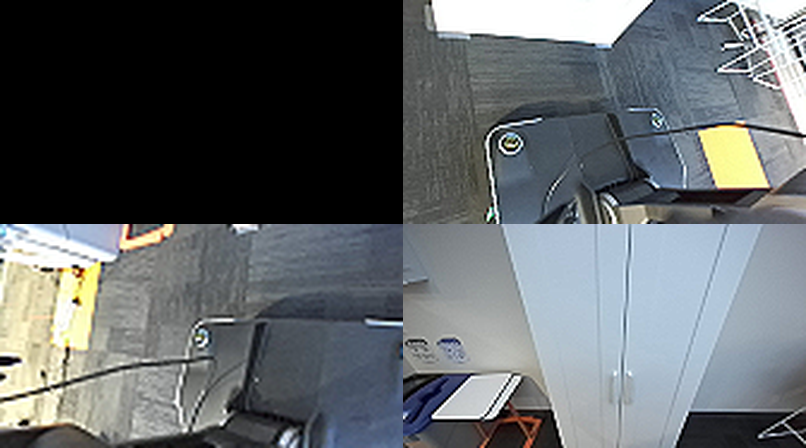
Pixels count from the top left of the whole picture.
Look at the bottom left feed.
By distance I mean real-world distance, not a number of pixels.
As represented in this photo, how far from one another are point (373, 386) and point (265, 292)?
592 mm

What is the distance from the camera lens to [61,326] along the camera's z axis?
2.126m

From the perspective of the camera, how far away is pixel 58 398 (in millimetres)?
2070

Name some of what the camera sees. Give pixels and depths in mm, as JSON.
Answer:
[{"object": "carpet", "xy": [335, 254], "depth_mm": 885}]

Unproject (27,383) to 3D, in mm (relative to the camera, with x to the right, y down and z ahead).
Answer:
(-1546, 419, 2496)

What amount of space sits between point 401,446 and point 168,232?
1344 millimetres

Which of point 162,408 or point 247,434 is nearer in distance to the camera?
point 247,434

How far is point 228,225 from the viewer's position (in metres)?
1.212

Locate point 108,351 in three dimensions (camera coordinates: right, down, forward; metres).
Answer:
(-0.574, 0.098, 1.734)

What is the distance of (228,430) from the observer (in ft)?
1.954

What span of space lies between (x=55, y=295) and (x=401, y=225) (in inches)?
94.00

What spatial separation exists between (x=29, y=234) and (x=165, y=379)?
40.70 inches

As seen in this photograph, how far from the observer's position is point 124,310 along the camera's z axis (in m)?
1.666

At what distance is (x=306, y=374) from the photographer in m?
0.646

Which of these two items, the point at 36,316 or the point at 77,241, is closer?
the point at 77,241

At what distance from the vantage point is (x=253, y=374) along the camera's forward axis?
73.2 centimetres

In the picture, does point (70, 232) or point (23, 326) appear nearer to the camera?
point (70, 232)

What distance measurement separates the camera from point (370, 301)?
0.797 meters
